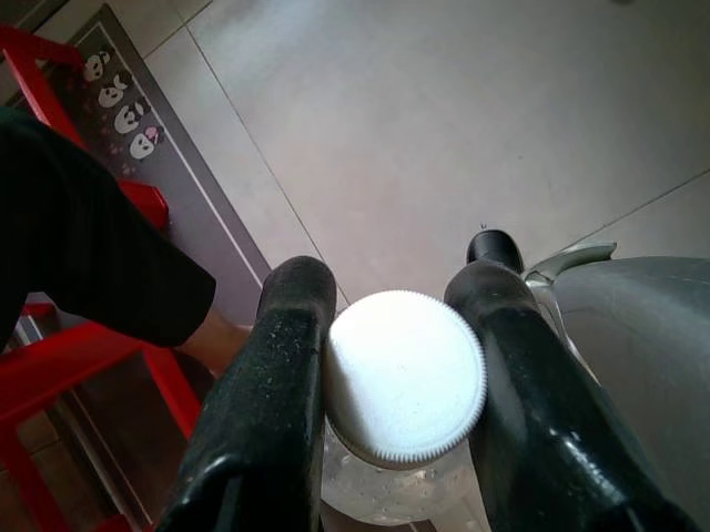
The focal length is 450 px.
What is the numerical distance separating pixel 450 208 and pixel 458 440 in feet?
1.895

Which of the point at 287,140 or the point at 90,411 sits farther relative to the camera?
the point at 90,411

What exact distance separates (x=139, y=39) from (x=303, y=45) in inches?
11.13

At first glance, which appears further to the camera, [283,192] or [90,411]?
[90,411]

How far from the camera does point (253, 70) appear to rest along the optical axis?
0.680m

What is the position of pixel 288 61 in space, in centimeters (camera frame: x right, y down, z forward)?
(-10.5, -29.9, 66.5)

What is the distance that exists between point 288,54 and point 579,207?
0.464 m

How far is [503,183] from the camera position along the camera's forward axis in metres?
0.607

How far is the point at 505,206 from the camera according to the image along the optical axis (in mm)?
609

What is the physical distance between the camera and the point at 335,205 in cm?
66.8

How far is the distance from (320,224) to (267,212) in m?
0.087

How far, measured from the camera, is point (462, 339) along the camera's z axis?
0.075m

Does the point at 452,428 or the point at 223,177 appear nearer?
the point at 452,428

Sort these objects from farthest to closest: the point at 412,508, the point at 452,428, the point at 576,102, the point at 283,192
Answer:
the point at 283,192 → the point at 576,102 → the point at 412,508 → the point at 452,428

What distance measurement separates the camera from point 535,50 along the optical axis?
1.920ft

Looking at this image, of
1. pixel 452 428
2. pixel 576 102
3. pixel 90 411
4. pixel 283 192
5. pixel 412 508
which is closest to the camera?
pixel 452 428

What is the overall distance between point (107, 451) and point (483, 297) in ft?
3.096

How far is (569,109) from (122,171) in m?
0.691

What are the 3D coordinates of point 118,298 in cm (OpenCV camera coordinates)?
(-22.7, 3.3, 42.1)

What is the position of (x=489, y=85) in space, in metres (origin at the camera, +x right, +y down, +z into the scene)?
(0.174, -0.238, 0.602)

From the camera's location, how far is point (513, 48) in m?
0.592

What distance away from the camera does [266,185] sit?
2.275ft

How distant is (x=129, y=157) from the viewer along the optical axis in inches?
29.36
